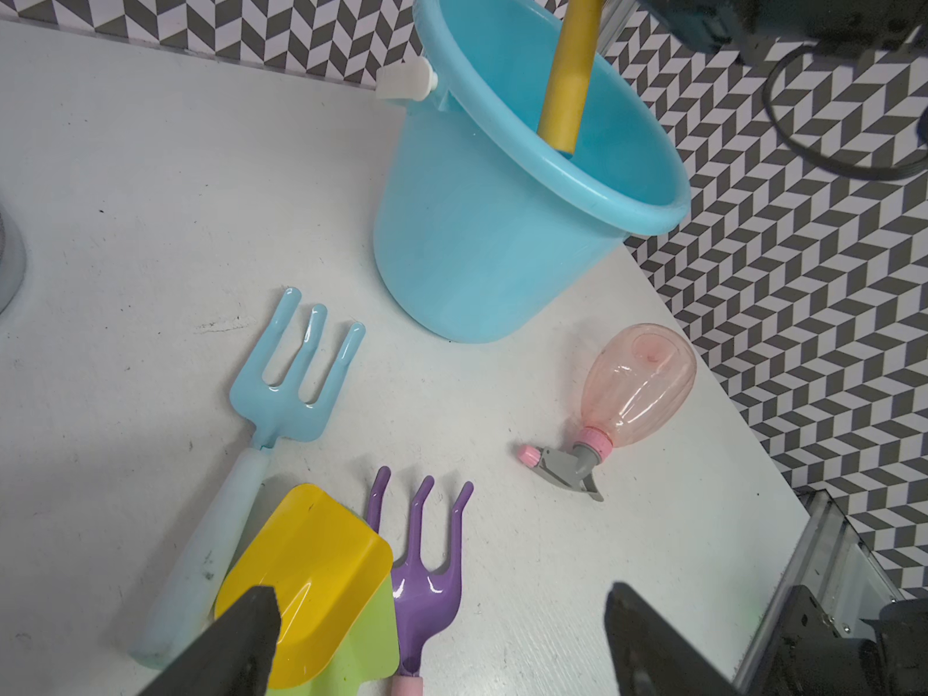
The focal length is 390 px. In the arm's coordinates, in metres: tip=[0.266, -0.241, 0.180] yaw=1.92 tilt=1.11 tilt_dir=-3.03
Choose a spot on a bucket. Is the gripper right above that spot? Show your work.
Bucket: at (500, 217)
Going straight down, the gripper lands at: (289, 617)
Offset right in the picture ~ 0.069 m
Offset up in the picture ~ 0.195 m
Picture right, in the arm's axes = (cos(yaw), sin(yaw)) = (cos(1.92), sin(1.92)) = (-0.342, 0.940)
Picture up, in the arm's axes = (-sin(yaw), cos(yaw)) = (-0.940, -0.342)
Move = offset right * picture right + offset up * picture up = 0.069 * (-0.342, 0.940) + 0.195 * (-0.940, -0.342) = (-0.207, -0.002) m
Target = tip + move = (0.266, -0.241) + (-0.207, -0.002) = (0.059, -0.243) m
Distance to move = sqrt((-0.207)**2 + (-0.002)**2) = 0.207 m
Lined up (within 0.02 m)? 0.207 >= 0.02, so no
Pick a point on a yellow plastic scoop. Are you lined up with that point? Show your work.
Yellow plastic scoop: at (314, 554)
Going straight down, the gripper lands at: (289, 617)
Offset right in the picture ~ 0.007 m
Offset up in the picture ~ 0.028 m
Picture right, in the arm's axes = (cos(yaw), sin(yaw)) = (cos(1.92), sin(1.92)) = (-0.342, 0.940)
Picture up, in the arm's axes = (-sin(yaw), cos(yaw)) = (-0.940, -0.342)
Move = offset right * picture right + offset up * picture up = 0.007 * (-0.342, 0.940) + 0.028 * (-0.940, -0.342) = (-0.029, -0.003) m
Target = tip + move = (0.266, -0.241) + (-0.029, -0.003) = (0.237, -0.244) m
Distance to move = sqrt((-0.029)**2 + (-0.003)**2) = 0.029 m
Lined up (within 0.02 m)? 0.029 >= 0.02, so no
